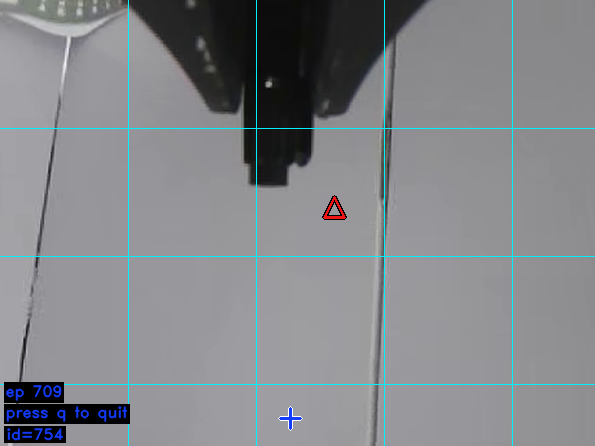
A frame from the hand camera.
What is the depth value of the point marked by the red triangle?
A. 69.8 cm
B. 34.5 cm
B
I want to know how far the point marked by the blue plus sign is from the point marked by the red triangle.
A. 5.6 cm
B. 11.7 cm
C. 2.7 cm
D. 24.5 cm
B
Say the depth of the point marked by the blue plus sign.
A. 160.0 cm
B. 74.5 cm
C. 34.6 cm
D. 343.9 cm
C
